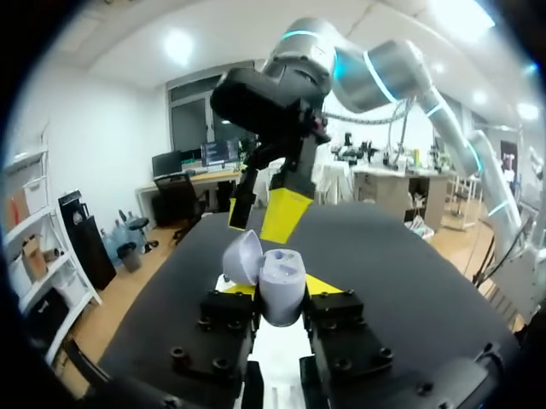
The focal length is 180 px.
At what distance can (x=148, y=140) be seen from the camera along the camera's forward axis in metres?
2.19

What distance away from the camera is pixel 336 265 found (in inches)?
13.12

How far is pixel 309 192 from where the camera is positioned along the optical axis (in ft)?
0.41

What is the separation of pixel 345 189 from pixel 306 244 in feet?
5.76

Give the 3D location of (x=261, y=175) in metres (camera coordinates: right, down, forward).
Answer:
(-0.285, -0.473, 2.576)

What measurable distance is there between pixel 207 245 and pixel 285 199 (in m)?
0.40

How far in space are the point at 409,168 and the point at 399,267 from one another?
1.58 metres

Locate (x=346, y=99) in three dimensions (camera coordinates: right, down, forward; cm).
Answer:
(10.8, -18.1, 24.3)

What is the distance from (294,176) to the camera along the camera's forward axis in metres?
0.12

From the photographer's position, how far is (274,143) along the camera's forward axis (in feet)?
0.60

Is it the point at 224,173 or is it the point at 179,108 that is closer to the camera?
the point at 224,173

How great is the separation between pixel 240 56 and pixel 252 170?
2.92 metres

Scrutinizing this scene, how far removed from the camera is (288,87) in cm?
15.3

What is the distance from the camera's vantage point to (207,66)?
205.7 centimetres

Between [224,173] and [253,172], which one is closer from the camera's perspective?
[253,172]

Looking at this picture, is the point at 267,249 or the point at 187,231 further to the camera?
the point at 187,231

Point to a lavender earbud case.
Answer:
(281, 273)

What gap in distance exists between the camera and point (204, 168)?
2504mm
